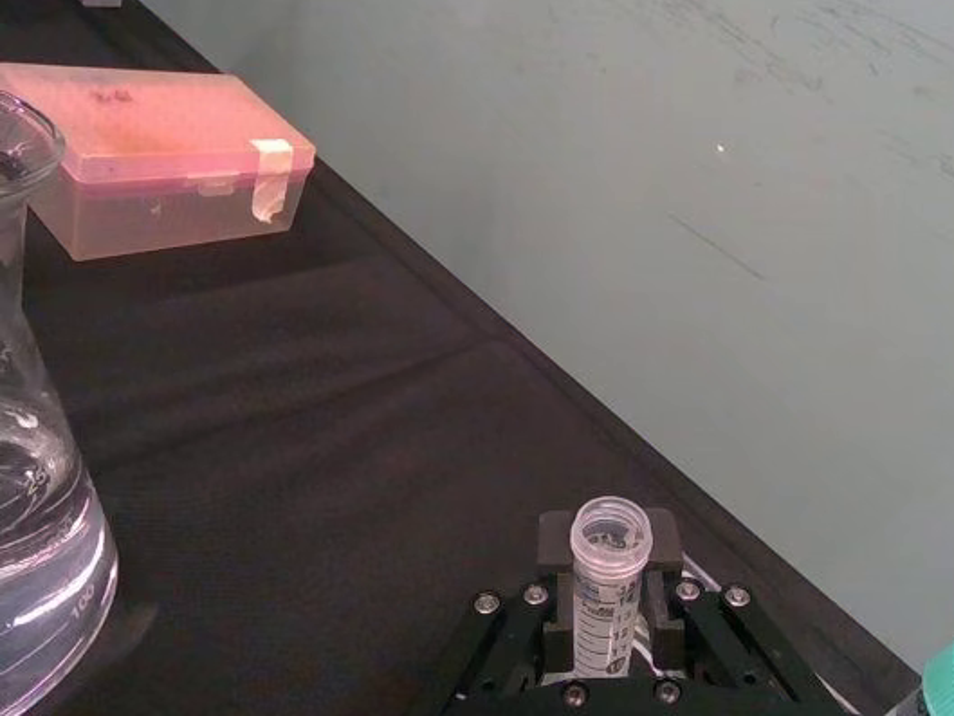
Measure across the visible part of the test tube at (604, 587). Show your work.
Real size ≈ 1.3 cm
Edges: (574, 587), (641, 587)
Size in pixels = 641 - 574 = 67 px
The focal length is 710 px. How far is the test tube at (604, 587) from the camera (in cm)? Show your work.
Distance = focal length · real size / size in pixels = 710 · 1.3 / 67 = 13.8 cm
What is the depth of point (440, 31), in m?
0.818
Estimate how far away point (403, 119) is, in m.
0.881
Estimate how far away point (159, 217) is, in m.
0.330
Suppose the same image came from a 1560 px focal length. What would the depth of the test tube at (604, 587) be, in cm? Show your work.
Distance = focal length · real size / size in pixels = 1560 · 1.3 / 67 = 30.3 cm
